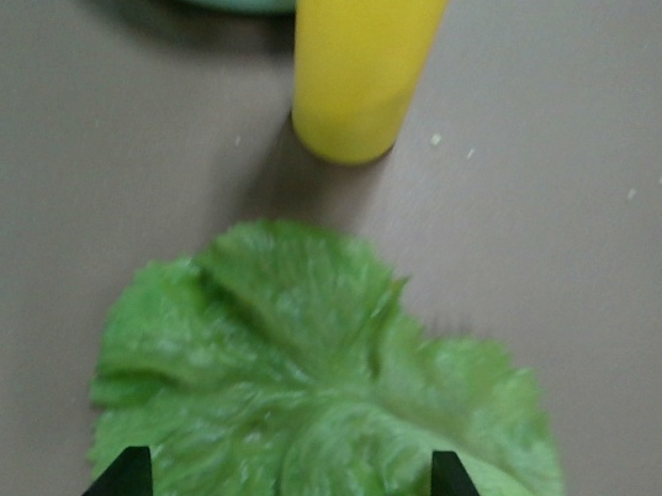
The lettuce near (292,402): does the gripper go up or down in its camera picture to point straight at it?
For pointing at the lettuce near (292,402), the required shift in the wrist image is up.
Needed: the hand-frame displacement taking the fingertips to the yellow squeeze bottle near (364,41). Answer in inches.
Expressed in the hand's own frame, the displacement to the yellow squeeze bottle near (364,41) is 0.9 inches to the right, 5.4 inches up and 0.0 inches forward.
